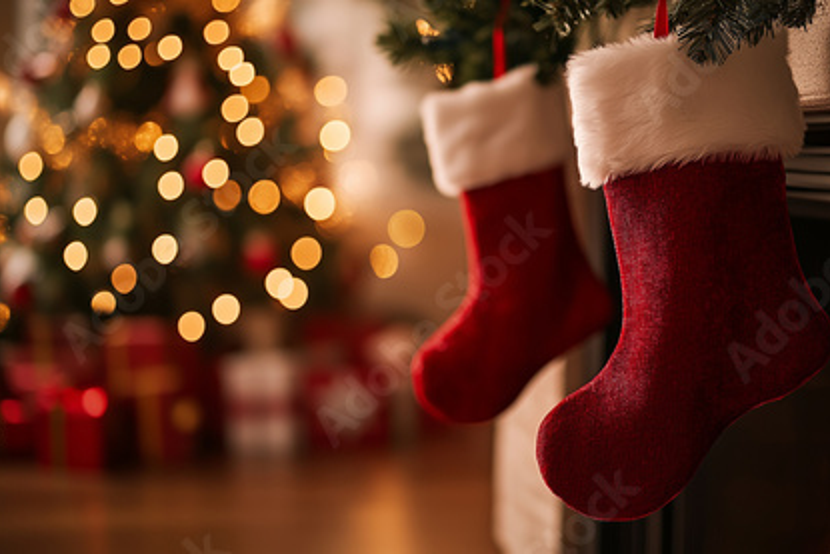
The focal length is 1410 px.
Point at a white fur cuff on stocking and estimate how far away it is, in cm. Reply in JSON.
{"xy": [681, 107], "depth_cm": 127.1}
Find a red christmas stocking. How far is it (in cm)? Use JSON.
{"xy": [685, 269], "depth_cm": 128.8}
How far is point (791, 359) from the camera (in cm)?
131.3
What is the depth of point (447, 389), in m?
1.62
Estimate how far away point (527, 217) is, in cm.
169.7
